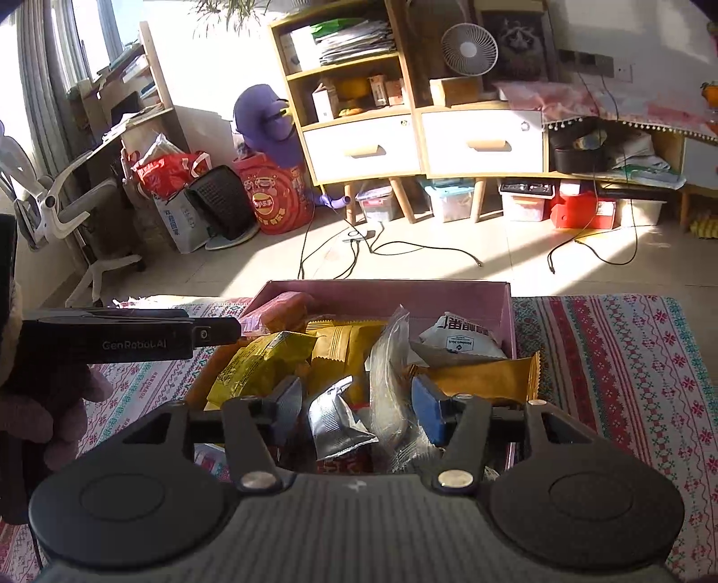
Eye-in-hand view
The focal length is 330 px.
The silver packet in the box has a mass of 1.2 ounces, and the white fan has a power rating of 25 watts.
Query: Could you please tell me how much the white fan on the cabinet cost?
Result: I can't tell from the photo.
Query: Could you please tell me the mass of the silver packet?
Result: 1.2 ounces
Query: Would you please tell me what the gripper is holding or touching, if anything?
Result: It seems to be at a clear plastic packet, though contact isn't certain.
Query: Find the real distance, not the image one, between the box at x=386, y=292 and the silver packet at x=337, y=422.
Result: 16.2 centimeters
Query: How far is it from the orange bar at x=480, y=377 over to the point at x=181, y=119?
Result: 179.4 centimeters
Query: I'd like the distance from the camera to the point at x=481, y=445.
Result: 6.7 centimeters
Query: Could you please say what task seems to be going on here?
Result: A gripper seems to be picking packets from, or placing them in, an open box.
